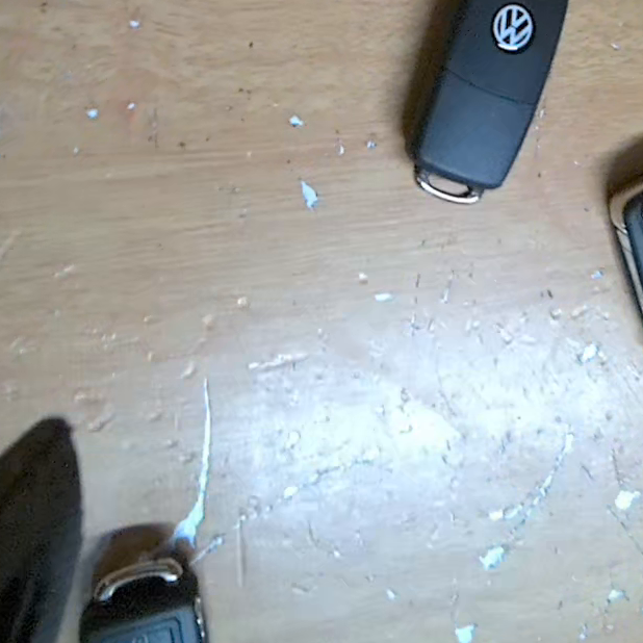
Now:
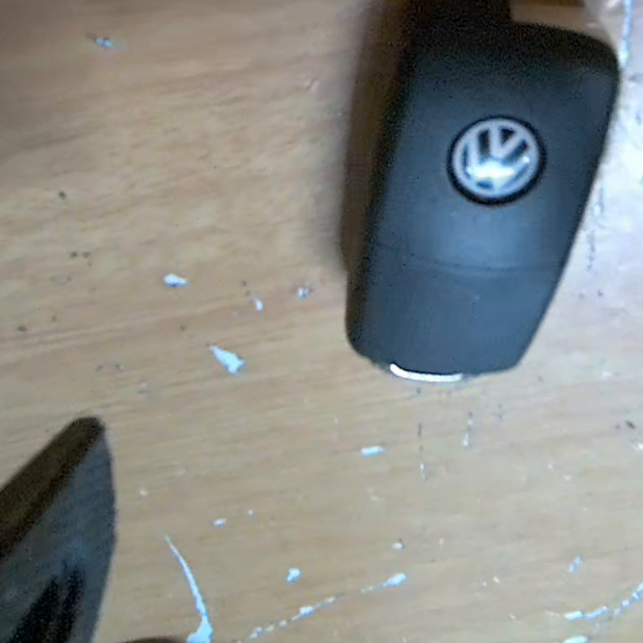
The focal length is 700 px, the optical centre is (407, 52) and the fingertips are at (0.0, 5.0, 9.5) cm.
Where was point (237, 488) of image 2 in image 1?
[278, 327]
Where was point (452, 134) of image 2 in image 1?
[496, 6]
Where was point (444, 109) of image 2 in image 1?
out of view
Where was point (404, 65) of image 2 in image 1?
out of view
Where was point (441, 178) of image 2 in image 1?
[487, 31]
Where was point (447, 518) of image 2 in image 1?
[421, 379]
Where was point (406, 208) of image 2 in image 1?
[466, 47]
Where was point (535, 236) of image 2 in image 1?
[525, 81]
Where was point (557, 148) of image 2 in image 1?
[541, 29]
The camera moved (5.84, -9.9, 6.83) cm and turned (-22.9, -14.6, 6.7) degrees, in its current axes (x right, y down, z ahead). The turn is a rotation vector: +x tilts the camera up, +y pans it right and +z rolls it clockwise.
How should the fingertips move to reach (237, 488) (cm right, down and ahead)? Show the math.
Same point in image 1: (278, 327)
Lens distortion: small
With the camera's turn undone = (278, 327) rotated by (22.9, 14.6, -6.7) degrees = (477, 34)
Disparity in y = 34 - 488 = -454 px
Pixels from centre = 34 - 52 = -18 px
Depth = (focal length × move down - pixels from centre × move ahead) / disparity = (700 × (-9.9) - (-18) × 6.83) / (-454) = (-6930 - (-122.94)) / (-454) = -6807.06 / (-454) = 15.0 cm
Right of the camera ≈ -3.7 cm
Down from the camera ≈ 8.8 cm
Offset = (right, down, depth) - fingertips = (-3.7, 8.8, 15.0) - (0.0, 5.0, 9.5) = (-3.7, 3.8, 5.5) cm
Is that point where the fingertips would close? no
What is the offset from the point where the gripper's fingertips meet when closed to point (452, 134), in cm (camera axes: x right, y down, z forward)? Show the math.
Same point in image 1: (496, 6)
Lens distortion: small
With the camera's turn undone = (496, 6) rotated by (22.9, 14.6, -6.7) degrees = (688, -341)
Disparity in y = -341 - 134 = -475 px
Pixels from centre = -341 - 52 = -393 px
Depth = (focal length × move down - pixels from centre × move ahead) / disparity = (700 × (-9.9) - (-393) × 6.83) / (-475) = (-6930 - (-2684.19)) / (-475) = -4245.81 / (-475) = 8.9 cm
Right of the camera = (x - centre x) × depth / focal length = (452 - 407) × 8.9 / 700 = 0.6 cm
Down from the camera = (y - centre y) × depth / focal length = (134 - 52) × 8.9 / 700 = 1.0 cm
Offset = (right, down, depth) - fingertips = (0.6, 1.0, 8.9) - (0.0, 5.0, 9.5) = (0.6, -4.0, -0.6) cm
Is that point where the fingertips would close? no
